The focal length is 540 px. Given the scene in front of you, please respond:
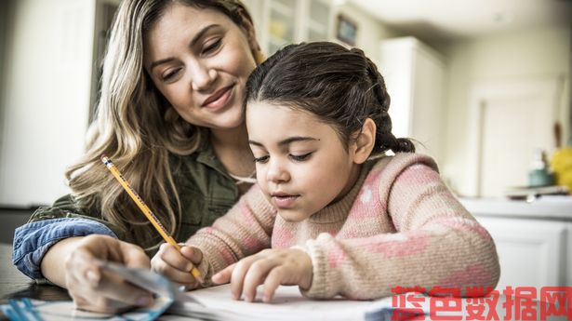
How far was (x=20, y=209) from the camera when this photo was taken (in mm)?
2152

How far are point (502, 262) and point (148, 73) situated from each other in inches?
52.6

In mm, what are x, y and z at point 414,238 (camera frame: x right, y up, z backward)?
(154, -94, -650)

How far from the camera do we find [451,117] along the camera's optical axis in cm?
618

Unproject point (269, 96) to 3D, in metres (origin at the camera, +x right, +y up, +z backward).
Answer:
(-0.03, 0.10, -0.85)

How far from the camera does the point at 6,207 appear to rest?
2.18 metres

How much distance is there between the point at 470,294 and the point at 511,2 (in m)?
4.85

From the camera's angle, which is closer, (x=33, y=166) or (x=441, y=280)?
(x=441, y=280)

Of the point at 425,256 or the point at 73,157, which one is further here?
the point at 73,157

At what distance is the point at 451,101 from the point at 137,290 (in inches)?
237

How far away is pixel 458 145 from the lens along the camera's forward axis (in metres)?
6.15

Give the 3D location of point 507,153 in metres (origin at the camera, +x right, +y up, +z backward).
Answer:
(2.41, 0.08, -5.91)

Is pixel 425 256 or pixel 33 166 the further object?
pixel 33 166

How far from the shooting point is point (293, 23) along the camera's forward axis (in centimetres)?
397

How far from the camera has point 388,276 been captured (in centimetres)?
63

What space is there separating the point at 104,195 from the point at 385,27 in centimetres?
506

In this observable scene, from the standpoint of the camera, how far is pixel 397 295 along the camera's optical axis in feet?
2.08

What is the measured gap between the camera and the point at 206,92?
107cm

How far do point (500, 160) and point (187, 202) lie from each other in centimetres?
541

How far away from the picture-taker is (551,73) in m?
5.68

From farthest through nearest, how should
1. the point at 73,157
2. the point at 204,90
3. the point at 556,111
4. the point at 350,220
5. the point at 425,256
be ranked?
the point at 556,111 > the point at 73,157 > the point at 204,90 > the point at 350,220 > the point at 425,256

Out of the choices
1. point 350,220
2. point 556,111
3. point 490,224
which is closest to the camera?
point 350,220

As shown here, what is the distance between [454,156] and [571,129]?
1634 millimetres
